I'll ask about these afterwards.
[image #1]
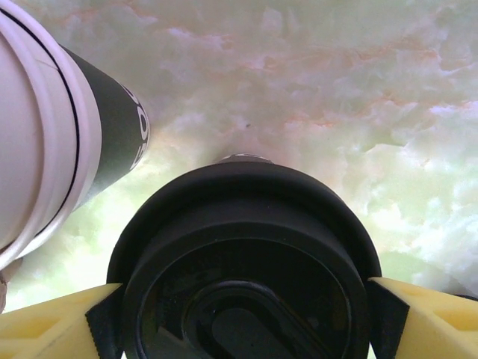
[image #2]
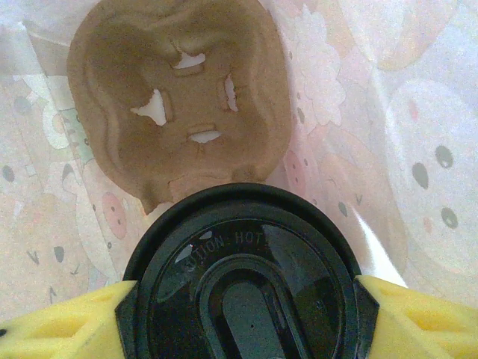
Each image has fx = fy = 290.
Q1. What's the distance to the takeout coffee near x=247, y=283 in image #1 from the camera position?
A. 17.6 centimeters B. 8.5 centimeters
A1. B

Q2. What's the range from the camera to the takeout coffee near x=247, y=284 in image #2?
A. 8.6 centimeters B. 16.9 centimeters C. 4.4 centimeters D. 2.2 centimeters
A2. A

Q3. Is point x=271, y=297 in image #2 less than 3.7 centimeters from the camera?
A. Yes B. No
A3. B

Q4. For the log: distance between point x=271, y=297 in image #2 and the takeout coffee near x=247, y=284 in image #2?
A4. 0.8 centimeters

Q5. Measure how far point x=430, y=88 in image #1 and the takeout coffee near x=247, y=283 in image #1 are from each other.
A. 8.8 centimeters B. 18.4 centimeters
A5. B

